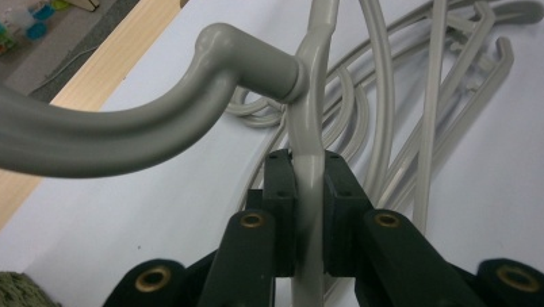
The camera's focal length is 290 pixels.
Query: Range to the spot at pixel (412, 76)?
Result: Roughly 0.268 metres.
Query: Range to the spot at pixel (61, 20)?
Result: Roughly 1.513 metres.
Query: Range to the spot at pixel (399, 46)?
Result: Roughly 0.282 metres.
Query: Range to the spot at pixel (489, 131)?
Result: Roughly 0.236 metres.
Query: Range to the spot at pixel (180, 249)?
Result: Roughly 0.249 metres.
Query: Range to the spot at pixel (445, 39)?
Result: Roughly 0.268 metres.
